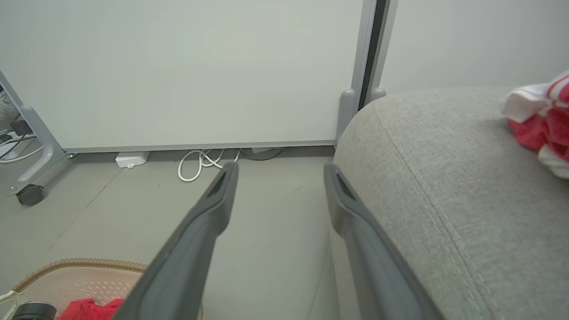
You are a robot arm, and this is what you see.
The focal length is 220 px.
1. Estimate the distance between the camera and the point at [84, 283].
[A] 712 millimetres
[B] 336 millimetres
B
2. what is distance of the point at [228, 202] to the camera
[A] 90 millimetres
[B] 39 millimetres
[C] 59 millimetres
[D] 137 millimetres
A
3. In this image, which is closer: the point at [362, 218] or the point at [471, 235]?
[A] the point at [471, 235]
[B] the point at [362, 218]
B
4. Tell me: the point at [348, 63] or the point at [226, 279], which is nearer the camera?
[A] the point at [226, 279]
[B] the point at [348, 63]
A
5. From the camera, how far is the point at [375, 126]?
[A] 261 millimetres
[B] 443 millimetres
A
